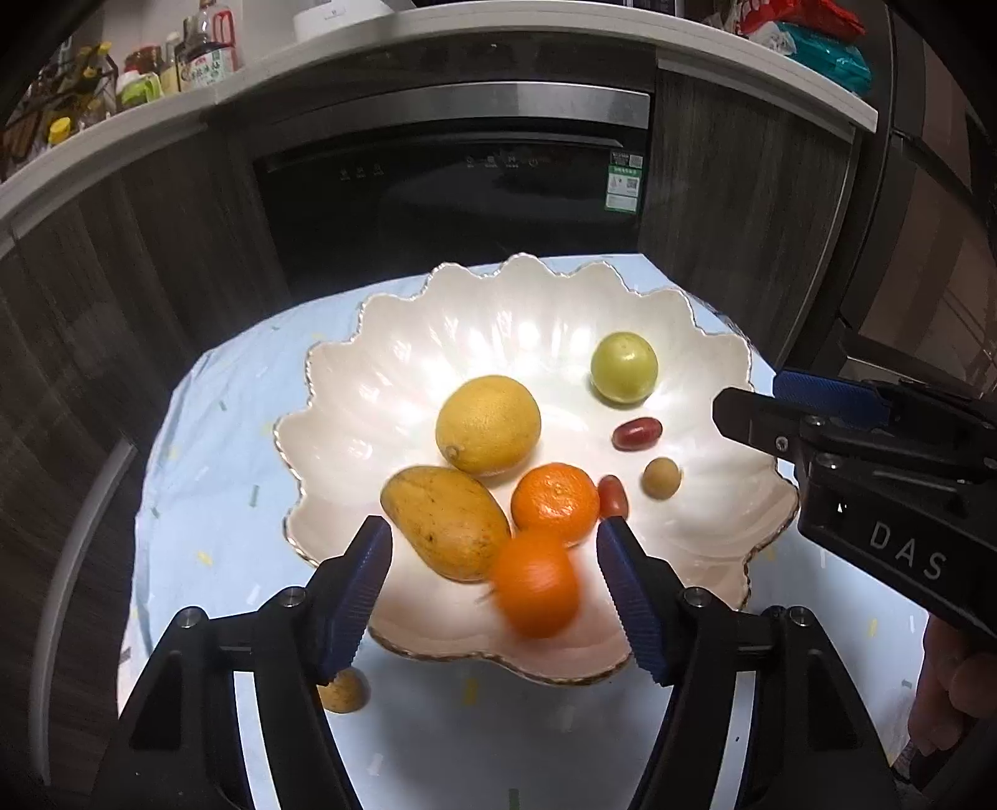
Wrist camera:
What is the larger object in real life, the small brown fruit at (662, 478) or the blurred orange at (534, 584)?
[A] the blurred orange
[B] the small brown fruit
Answer: [A]
Against the small brown fruit at (662, 478), is the mango positioned right or left in this shot?
[A] left
[B] right
Answer: [A]
Work out the camera-relative left/right, up/down and forward/back move that takes the blurred orange at (534, 584) to the spot where the cloth at (206, 474) is.
[A] right by 23.3 centimeters, up by 2.5 centimeters and forward by 8.7 centimeters
[B] left by 23.3 centimeters, down by 2.5 centimeters and forward by 8.7 centimeters
[C] left by 23.3 centimeters, up by 2.5 centimeters and forward by 8.7 centimeters
[D] right by 23.3 centimeters, down by 2.5 centimeters and forward by 8.7 centimeters
Answer: [C]
With fingers that open to 9 centimeters, is the lemon too wide for the gripper to close around it?
[A] Yes
[B] No
Answer: [B]
To bring the small brown fruit at (662, 478) to the lemon, should the robot move it toward the left or the right side of the image?
[A] right
[B] left
Answer: [B]
In the picture, would the green fruit at (624, 366) be moved right or left to get to the cloth at (206, 474)?
[A] right
[B] left
Answer: [B]
